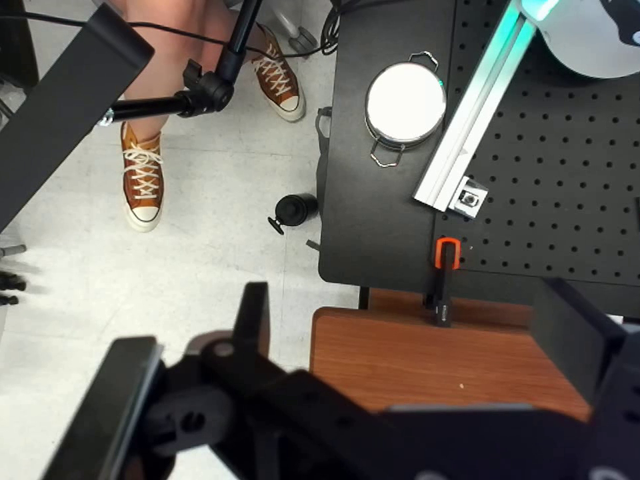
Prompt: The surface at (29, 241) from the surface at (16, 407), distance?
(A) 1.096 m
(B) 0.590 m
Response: B

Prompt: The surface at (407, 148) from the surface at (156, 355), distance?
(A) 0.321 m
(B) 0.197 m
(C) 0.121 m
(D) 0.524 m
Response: D

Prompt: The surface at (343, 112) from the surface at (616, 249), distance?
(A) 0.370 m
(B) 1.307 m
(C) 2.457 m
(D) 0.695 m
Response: A

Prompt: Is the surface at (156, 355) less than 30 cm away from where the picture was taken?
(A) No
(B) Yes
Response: B

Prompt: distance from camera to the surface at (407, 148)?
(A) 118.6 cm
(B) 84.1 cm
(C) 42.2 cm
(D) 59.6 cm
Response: D

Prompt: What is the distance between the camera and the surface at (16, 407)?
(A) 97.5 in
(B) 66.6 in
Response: B

